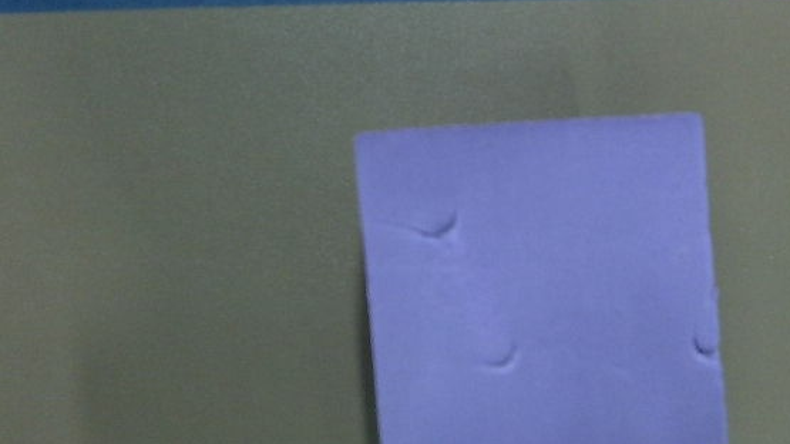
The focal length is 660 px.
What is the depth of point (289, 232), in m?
0.165
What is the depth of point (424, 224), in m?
0.109
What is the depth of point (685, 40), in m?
0.174
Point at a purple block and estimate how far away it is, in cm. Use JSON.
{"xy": [543, 295], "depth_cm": 11.2}
